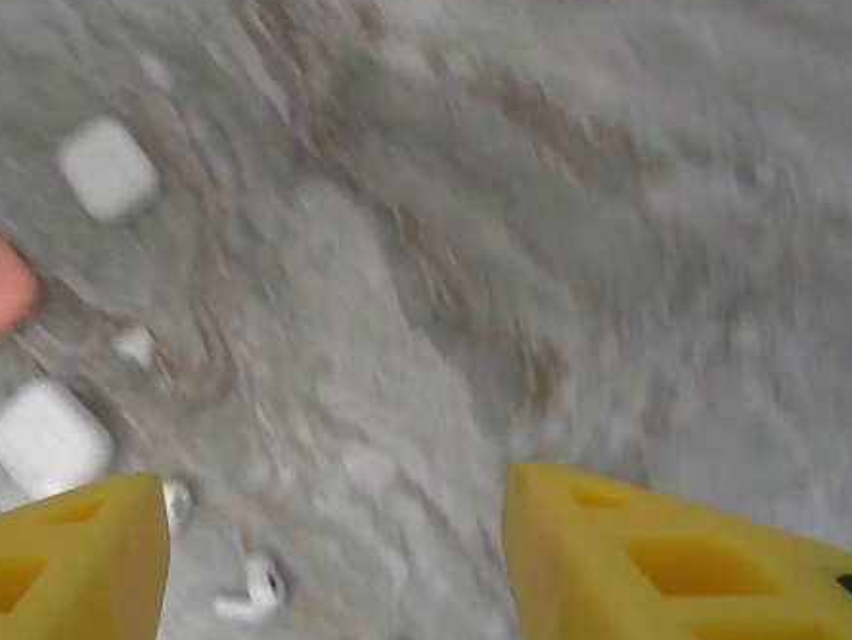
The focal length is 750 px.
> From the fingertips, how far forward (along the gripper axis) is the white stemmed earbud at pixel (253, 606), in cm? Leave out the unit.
14.1
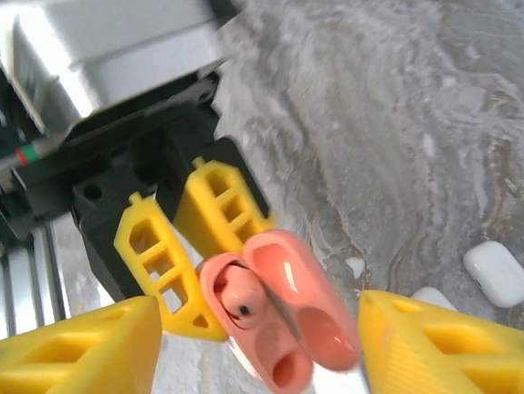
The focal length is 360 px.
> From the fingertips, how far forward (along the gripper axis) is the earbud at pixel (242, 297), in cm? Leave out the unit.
2.3
